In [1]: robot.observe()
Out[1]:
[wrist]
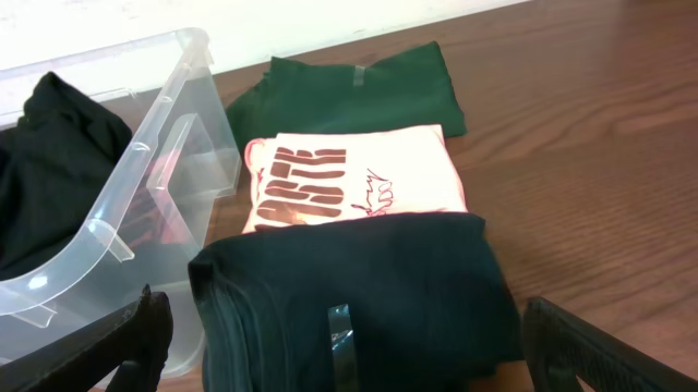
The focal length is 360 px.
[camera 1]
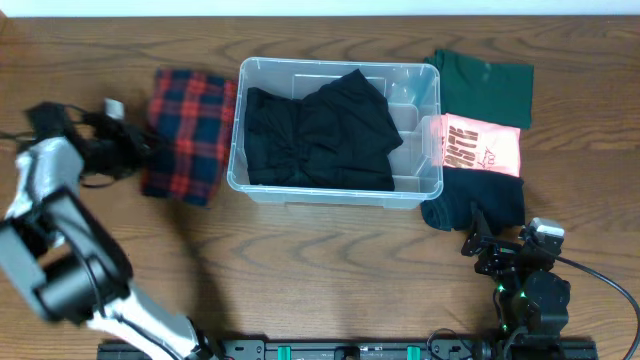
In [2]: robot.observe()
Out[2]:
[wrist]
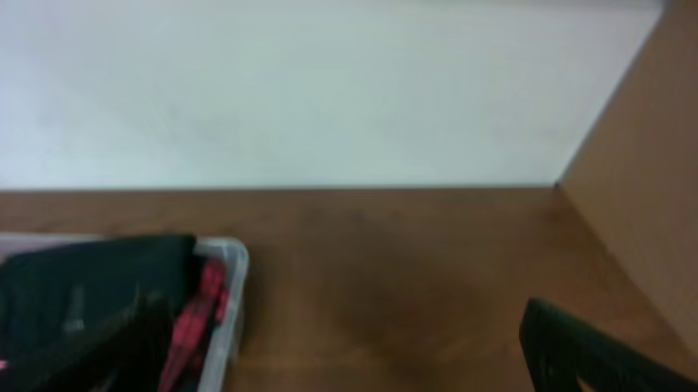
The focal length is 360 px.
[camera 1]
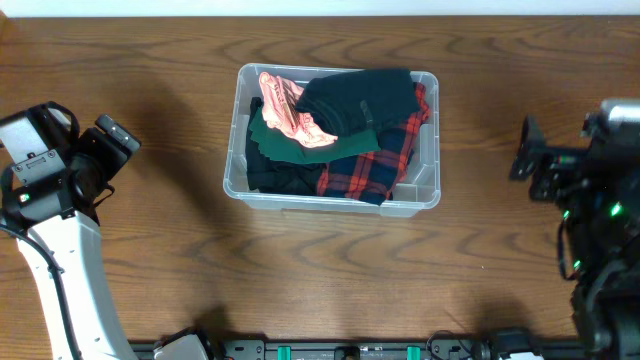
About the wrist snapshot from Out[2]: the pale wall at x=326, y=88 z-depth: 22.4 in
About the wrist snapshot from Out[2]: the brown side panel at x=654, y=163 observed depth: 21.7 in
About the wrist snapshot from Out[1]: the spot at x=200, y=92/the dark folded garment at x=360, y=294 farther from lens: the spot at x=200, y=92
